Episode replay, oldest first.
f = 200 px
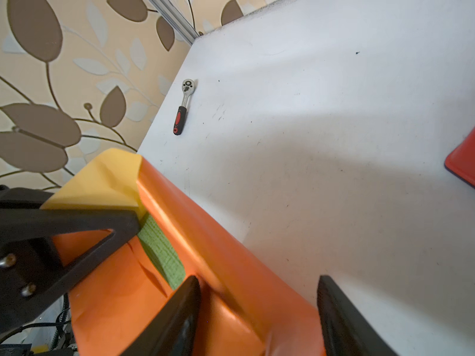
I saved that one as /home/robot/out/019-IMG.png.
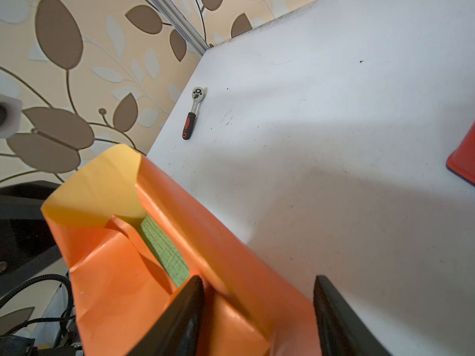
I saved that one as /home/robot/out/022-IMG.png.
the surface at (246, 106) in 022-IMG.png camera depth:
38.2 cm
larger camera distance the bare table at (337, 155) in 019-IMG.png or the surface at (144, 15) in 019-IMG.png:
the surface at (144, 15) in 019-IMG.png
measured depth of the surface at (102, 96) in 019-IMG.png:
59.4 cm
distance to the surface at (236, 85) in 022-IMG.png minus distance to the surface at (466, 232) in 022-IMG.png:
31.6 cm
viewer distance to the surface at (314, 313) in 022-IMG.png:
7.3 cm
